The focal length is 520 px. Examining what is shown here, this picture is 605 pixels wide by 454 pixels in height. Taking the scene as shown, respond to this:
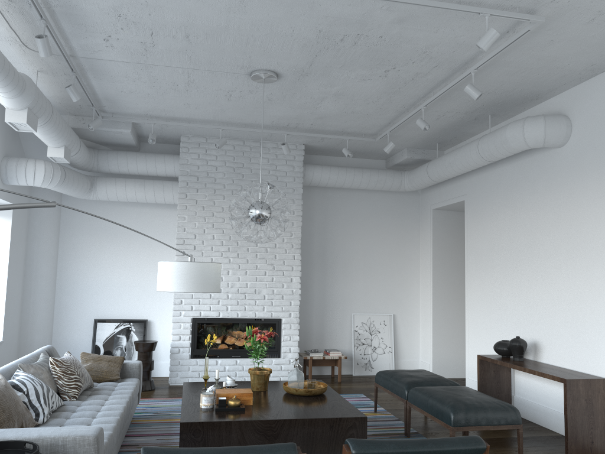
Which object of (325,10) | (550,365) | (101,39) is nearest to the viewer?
(325,10)

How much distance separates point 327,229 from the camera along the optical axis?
7.79 metres

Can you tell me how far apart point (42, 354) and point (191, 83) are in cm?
277

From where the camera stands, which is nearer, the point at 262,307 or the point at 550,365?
the point at 550,365

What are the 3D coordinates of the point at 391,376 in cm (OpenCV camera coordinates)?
(87, 146, 513)

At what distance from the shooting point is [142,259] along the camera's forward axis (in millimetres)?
7210

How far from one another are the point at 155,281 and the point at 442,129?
428 cm

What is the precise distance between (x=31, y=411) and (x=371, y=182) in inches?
208

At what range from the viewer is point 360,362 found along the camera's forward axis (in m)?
7.62

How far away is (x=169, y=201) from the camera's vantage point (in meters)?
6.97

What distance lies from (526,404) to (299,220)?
347 centimetres

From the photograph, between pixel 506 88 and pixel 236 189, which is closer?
pixel 506 88

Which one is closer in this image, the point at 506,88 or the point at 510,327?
the point at 506,88

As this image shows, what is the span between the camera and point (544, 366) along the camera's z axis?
4.89m

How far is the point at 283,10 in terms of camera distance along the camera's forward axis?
365cm

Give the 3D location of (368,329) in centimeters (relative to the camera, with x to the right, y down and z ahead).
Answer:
(97, 151, 773)

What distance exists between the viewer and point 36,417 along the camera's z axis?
133 inches

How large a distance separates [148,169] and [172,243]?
108 centimetres

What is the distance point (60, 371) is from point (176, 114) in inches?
125

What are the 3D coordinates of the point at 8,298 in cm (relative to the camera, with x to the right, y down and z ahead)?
(-342, 83, 610)

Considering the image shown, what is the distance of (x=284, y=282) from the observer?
700 cm

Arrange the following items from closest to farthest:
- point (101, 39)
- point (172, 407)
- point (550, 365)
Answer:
1. point (101, 39)
2. point (550, 365)
3. point (172, 407)

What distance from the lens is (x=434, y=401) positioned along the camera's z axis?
4.17 metres
